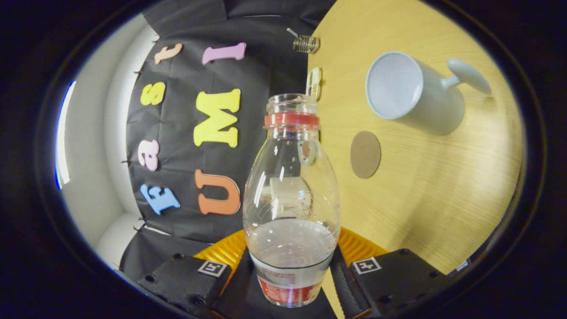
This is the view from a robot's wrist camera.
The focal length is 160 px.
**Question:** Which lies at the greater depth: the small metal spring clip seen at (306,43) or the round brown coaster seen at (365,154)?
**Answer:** small metal spring clip

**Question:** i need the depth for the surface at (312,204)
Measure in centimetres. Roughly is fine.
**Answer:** 8

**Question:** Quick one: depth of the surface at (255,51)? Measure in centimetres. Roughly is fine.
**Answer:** 71

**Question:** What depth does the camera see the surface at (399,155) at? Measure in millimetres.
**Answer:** 177

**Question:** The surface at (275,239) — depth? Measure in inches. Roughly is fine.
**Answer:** 3

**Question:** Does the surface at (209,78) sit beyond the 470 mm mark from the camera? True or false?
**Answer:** true

